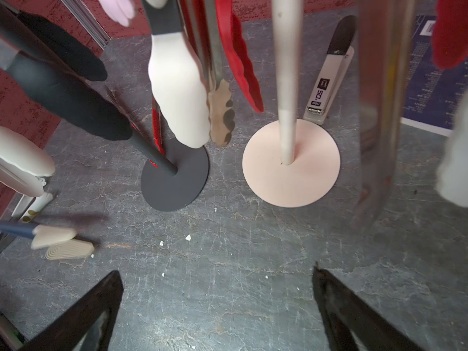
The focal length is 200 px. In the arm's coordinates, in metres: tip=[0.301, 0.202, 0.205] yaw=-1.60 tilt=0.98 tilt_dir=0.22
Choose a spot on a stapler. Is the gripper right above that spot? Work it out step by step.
Stapler: pixel (330, 75)
Spot straight below the gripper: (267, 282)
Offset right in the image ≈ 0.126 m
Offset up in the image ≈ 0.252 m
Image right, in the arm's axes = (cos(yaw), sin(yaw)) = (cos(-1.60), sin(-1.60)) = (-0.029, -1.000)
Image up, in the arm's axes = (-sin(yaw), cos(yaw)) = (1.000, -0.029)
Move = offset right × image right + offset up × image up = 0.126 × (-0.029, -1.000) + 0.252 × (1.000, -0.029) = (0.248, -0.133) m
Goal = tip + move = (0.301, 0.202) + (0.248, -0.133) = (0.549, 0.069) m
Distance to move = √(0.248² + (-0.133)²) = 0.281 m
Lined up (within 0.02 m)? 0.281 ≥ 0.02, so no
